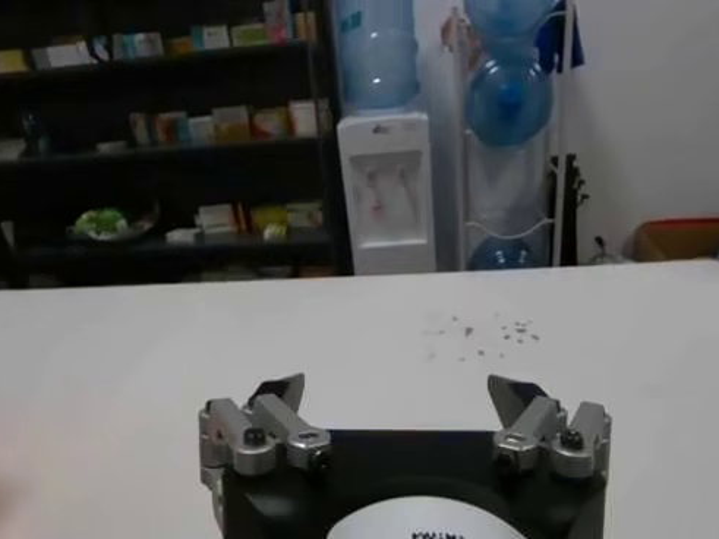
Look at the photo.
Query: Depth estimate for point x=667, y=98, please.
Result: ~1.72 metres.
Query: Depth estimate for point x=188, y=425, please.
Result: ~0.44 metres.
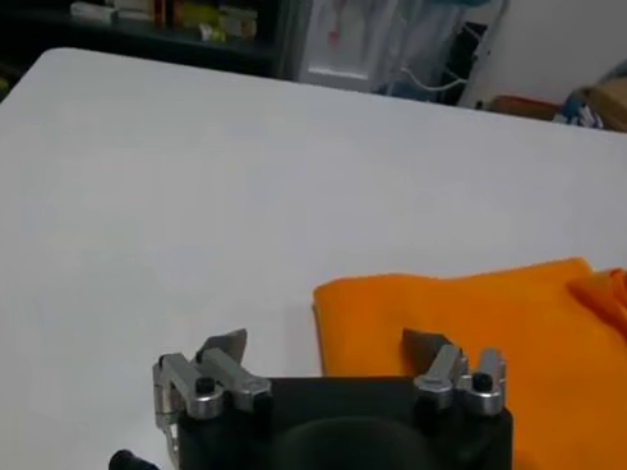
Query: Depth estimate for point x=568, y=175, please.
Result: ~0.55 metres.
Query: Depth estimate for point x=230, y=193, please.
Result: ~0.37 metres.
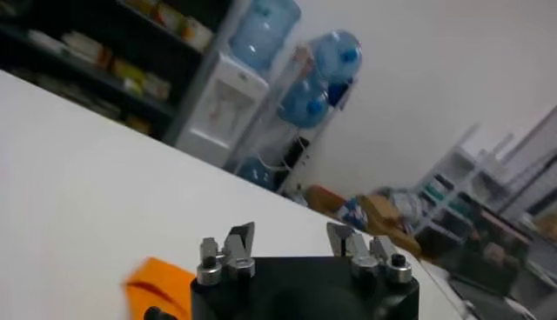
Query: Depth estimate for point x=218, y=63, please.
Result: ~1.43 metres.
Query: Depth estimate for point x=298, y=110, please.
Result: ~1.56 metres.
